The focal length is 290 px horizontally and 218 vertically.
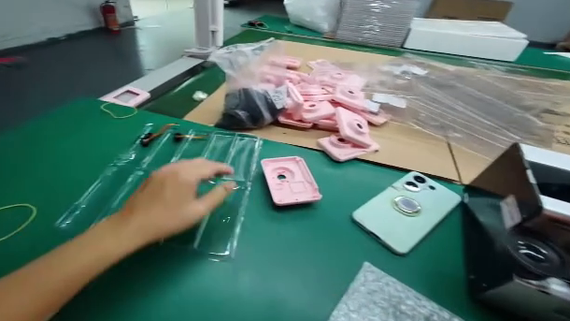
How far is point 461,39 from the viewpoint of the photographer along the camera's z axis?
108.4 cm

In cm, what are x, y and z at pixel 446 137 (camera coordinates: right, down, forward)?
(30.9, -6.4, 59.6)

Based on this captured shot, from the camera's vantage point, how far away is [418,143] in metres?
0.582

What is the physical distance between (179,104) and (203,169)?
1.235 feet

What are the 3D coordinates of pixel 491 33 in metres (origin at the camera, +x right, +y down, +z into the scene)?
(0.810, -0.648, 1.085)

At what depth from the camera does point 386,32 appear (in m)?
1.058

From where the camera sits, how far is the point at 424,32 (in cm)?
107.8

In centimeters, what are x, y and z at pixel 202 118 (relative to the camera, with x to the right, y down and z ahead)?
(-17.4, -11.4, 59.0)

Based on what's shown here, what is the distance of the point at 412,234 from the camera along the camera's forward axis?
435mm

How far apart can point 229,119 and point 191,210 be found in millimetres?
288

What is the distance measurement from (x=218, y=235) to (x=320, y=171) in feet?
0.660

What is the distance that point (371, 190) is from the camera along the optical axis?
1.575 feet

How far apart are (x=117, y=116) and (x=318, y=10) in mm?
1073

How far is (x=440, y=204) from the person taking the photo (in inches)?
18.71

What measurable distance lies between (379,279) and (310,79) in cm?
50.8

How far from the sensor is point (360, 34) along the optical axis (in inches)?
42.83

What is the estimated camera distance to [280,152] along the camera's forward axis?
0.523 meters
